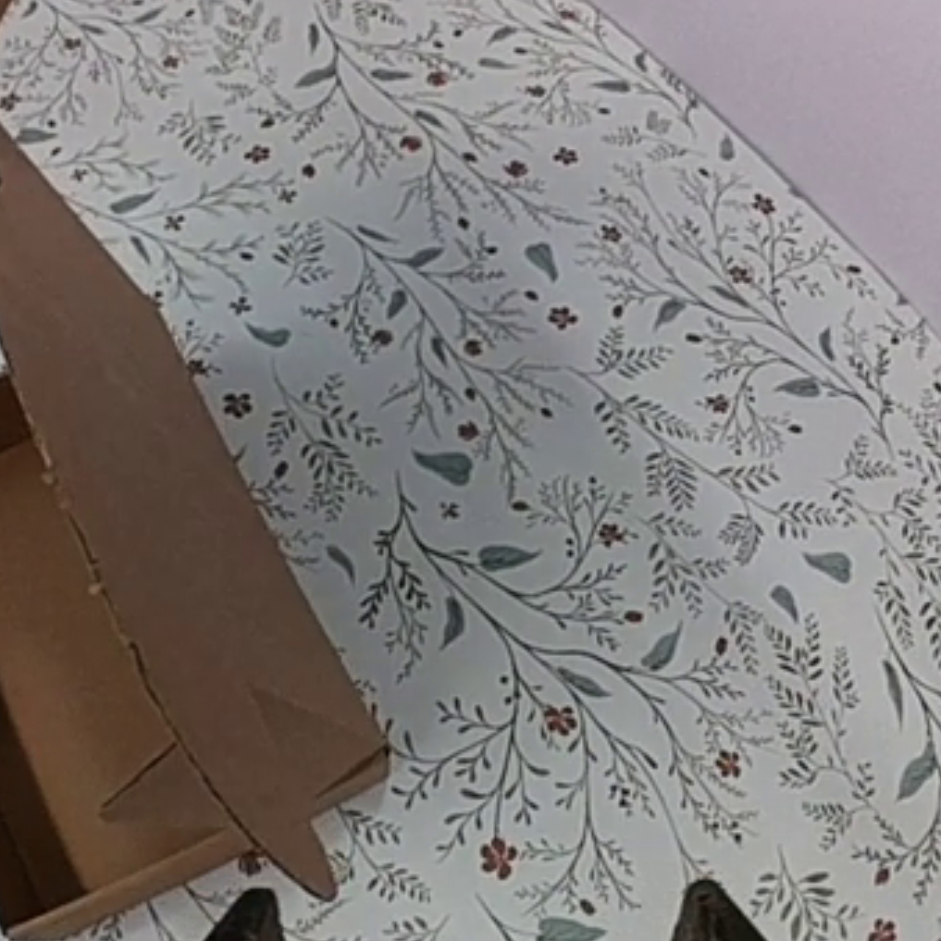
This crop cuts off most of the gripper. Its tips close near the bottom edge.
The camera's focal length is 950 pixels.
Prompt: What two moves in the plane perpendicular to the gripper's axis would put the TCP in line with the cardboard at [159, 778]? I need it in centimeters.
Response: 14.4 cm left / 22.7 cm down

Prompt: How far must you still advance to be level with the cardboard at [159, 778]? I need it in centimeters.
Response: 24.4 cm

